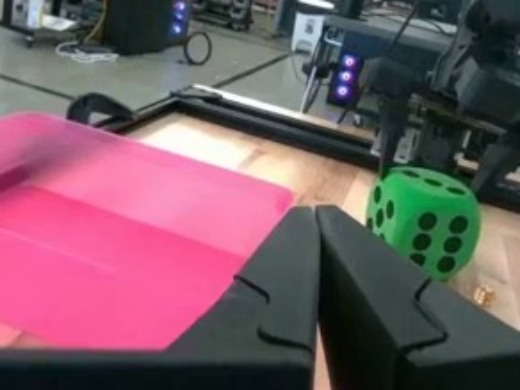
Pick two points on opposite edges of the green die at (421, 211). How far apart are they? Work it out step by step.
Actual size ≈ 9.7 cm
Opposite edges: (381, 180), (473, 250)
Size in pixels = sqrt((473 - 381)^2 + (250 - 180)^2) = 116 px
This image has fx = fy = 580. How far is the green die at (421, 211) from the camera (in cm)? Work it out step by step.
Depth = focal length * actual size / size in pixels = 580 * 9.7 / 116 = 48.5 cm
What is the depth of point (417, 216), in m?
0.474
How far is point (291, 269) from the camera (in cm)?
7.8
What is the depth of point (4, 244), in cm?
33.4
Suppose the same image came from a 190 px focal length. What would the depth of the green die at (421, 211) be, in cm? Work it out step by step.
Depth = focal length * actual size / size in pixels = 190 * 9.7 / 116 = 15.9 cm
